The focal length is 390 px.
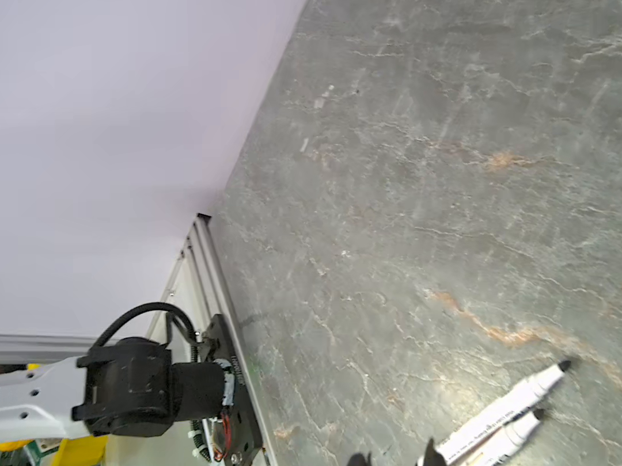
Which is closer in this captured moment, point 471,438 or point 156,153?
point 471,438

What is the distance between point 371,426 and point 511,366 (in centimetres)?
13.4

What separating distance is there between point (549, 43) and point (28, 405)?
51.3cm

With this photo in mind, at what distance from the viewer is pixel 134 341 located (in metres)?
0.44

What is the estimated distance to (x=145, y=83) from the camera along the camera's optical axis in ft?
1.95

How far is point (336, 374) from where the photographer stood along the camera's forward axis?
13.87 inches

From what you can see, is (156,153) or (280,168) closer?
(280,168)

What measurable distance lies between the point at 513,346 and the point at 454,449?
72 millimetres

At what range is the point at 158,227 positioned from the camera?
717mm

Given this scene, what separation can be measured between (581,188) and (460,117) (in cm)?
11.4

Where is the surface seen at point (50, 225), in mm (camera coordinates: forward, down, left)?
(665, -8, 367)

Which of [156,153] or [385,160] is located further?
[156,153]

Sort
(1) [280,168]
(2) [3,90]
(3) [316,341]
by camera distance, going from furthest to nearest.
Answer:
(2) [3,90]
(1) [280,168]
(3) [316,341]

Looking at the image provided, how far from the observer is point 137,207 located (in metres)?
0.69

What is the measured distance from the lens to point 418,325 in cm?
28.3

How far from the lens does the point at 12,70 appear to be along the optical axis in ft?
1.81

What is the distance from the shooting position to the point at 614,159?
190 mm

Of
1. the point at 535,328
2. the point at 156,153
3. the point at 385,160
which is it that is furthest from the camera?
the point at 156,153

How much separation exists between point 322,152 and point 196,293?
0.34 metres

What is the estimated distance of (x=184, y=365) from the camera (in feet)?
1.54

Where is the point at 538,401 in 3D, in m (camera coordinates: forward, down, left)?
(0.198, 0.092, -0.132)

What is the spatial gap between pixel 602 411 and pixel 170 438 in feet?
2.04

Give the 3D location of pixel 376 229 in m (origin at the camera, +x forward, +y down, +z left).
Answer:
(0.344, -0.003, -0.062)
